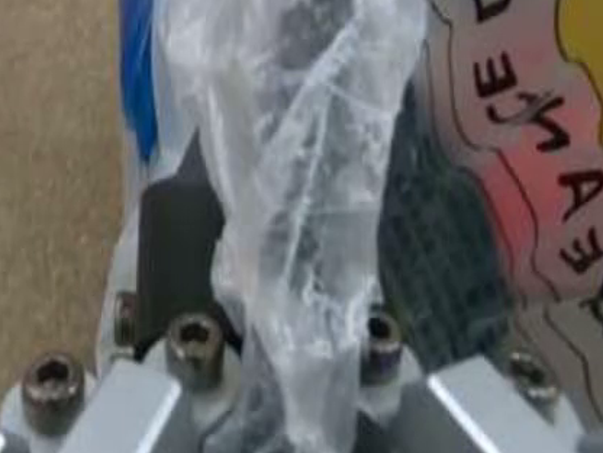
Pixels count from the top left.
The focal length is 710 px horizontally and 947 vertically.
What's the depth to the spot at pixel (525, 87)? Looks like 24.8 centimetres.
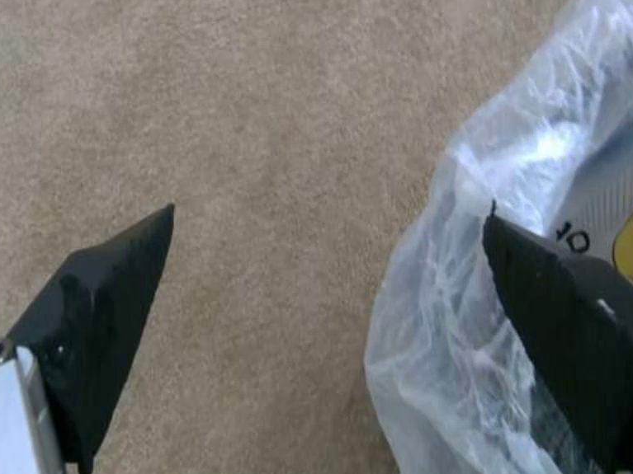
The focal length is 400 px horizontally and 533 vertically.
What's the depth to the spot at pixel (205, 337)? Looks like 37.8 centimetres.
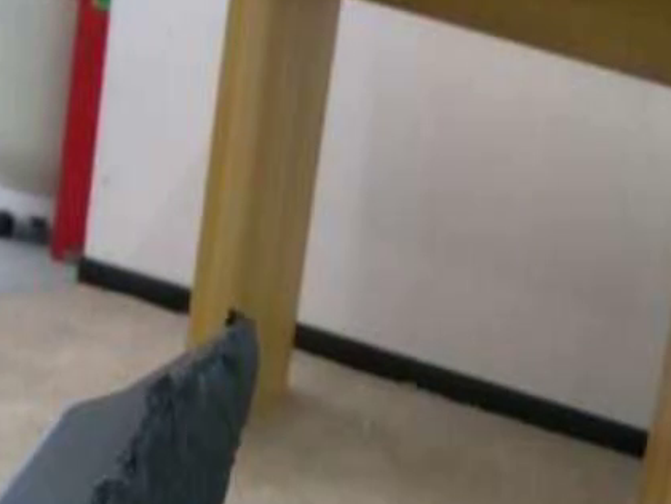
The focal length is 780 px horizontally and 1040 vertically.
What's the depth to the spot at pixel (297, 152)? Looks like 135.6 centimetres.
